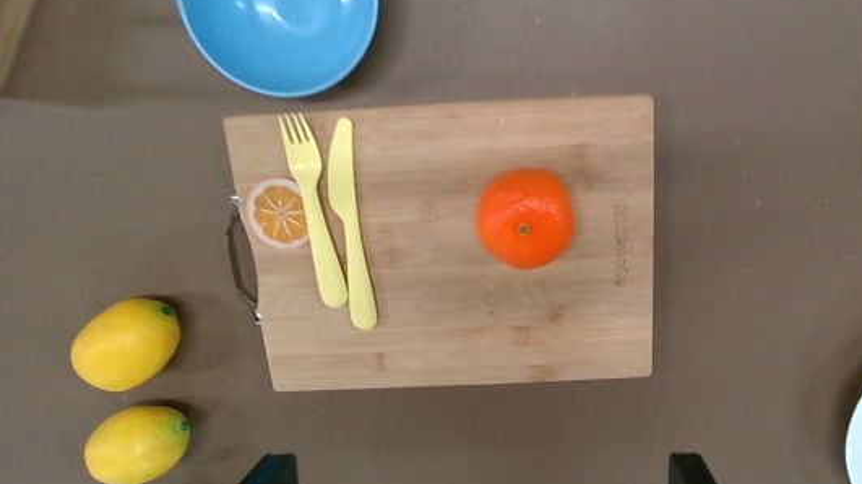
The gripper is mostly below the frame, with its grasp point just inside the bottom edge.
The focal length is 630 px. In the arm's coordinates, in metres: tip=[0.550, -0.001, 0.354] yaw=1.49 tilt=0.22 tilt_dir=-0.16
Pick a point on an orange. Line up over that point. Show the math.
Orange: at (525, 213)
Where the gripper would land: (516, 190)
Error right in the image ≈ 0.006 m
Error up in the image ≈ -0.015 m
Image right, in the arm's axes = (cos(yaw), sin(yaw)) = (cos(1.49), sin(1.49)) = (0.081, 0.997)
Image up, in the arm's axes = (-sin(yaw), cos(yaw)) = (-0.997, 0.081)
Move = error right * image right + error up * image up = 0.006 * (0.081, 0.997) + (-0.015) * (-0.997, 0.081) = (0.015, 0.005) m
Target = tip + move = (0.550, -0.001) + (0.015, 0.005) = (0.565, 0.004) m
Distance to move = sqrt(0.015^2 + 0.005^2) = 0.016 m
Lined up before the move (within 0.02 m)? 0.016 < 0.02, so yes
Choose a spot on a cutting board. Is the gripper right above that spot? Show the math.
Cutting board: at (466, 319)
Where the gripper would land: (516, 190)
Error right in the image ≈ -0.046 m
Error up in the image ≈ -0.122 m
Image right, in the arm's axes = (cos(yaw), sin(yaw)) = (cos(1.49), sin(1.49)) = (0.081, 0.997)
Image up, in the arm's axes = (-sin(yaw), cos(yaw)) = (-0.997, 0.081)
Move = error right * image right + error up * image up = -0.046 * (0.081, 0.997) + (-0.122) * (-0.997, 0.081) = (0.118, -0.056) m
Target = tip + move = (0.550, -0.001) + (0.118, -0.056) = (0.668, -0.057) m
Distance to move = sqrt(0.118^2 + (-0.056)^2) = 0.131 m
Lined up (within 0.02 m)? 0.131 >= 0.02, so no
